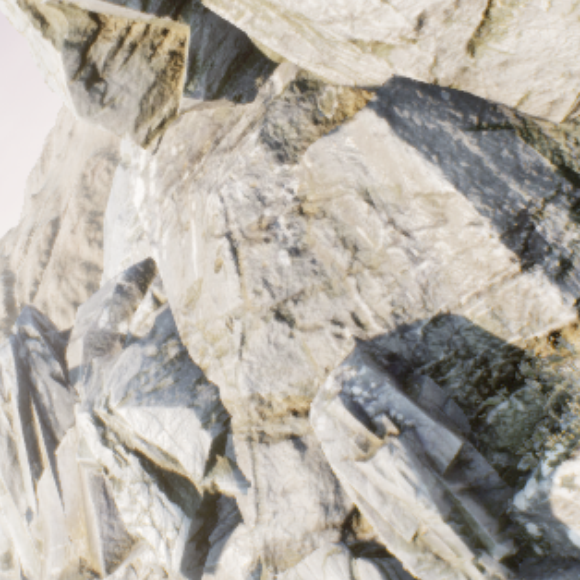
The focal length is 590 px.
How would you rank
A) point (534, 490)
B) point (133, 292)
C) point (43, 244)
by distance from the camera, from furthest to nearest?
point (43, 244) → point (133, 292) → point (534, 490)

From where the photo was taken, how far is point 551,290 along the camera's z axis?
10.9 m

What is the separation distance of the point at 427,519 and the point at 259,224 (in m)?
6.82

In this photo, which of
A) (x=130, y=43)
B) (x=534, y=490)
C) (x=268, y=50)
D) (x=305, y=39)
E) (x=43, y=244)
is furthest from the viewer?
(x=43, y=244)

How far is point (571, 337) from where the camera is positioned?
36.2 ft

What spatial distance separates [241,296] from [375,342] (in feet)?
11.3

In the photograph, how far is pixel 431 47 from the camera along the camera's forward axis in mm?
11100

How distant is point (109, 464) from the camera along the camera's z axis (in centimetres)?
1632

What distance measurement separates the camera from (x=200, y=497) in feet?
50.5

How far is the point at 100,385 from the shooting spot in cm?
1758

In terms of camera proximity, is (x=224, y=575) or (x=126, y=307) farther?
(x=126, y=307)

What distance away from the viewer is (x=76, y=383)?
1959cm

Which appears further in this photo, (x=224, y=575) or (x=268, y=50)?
(x=224, y=575)

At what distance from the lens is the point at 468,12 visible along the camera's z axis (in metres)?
10.2

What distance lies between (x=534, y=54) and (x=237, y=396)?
9.46 meters

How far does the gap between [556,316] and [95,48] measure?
12.7 metres

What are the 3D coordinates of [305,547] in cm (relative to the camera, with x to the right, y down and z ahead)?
(16, 533, 1371)

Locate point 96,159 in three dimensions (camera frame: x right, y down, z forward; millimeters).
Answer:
(-13577, -9119, 39058)

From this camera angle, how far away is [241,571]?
49.3 ft

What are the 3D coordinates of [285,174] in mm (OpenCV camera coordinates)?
(-166, -2757, 13897)

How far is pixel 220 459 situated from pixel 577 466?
7.63m

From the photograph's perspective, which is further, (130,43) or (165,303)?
(165,303)

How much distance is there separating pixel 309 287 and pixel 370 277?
1429 mm
